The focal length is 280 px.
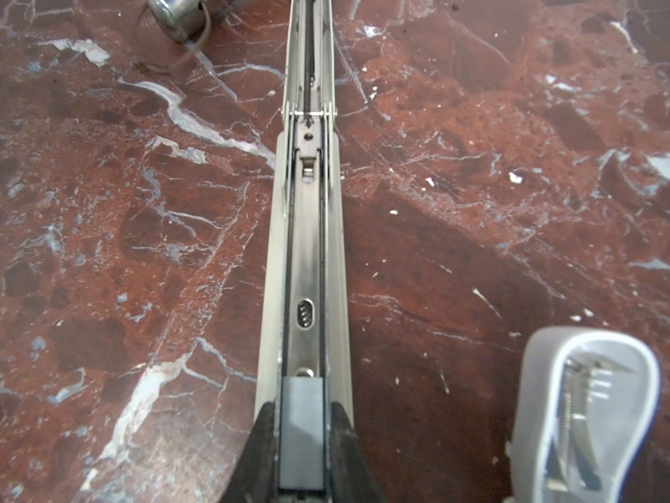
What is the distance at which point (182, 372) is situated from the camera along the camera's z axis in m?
0.11

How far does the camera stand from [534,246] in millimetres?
143

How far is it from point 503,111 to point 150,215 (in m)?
0.20

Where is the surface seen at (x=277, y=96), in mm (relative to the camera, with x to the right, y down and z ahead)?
(-35, -85, 164)

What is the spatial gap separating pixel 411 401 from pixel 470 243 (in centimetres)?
7.1

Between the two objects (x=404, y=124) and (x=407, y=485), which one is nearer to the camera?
(x=407, y=485)

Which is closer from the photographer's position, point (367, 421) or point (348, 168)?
point (367, 421)

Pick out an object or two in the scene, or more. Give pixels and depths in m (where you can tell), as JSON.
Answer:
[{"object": "grey staple strip", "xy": [302, 439], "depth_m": 0.077}, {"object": "long stapler", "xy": [305, 244]}]

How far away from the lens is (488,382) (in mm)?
120

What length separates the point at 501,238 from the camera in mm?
143

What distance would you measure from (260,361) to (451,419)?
7.5cm

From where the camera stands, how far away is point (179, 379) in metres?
0.11

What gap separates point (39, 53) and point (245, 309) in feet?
0.71

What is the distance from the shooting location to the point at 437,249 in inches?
5.44

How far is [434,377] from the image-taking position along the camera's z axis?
11.9 cm

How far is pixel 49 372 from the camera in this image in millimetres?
103

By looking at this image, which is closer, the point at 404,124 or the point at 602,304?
the point at 602,304

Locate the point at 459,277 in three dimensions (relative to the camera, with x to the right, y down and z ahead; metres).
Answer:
(0.054, 0.011, 0.134)
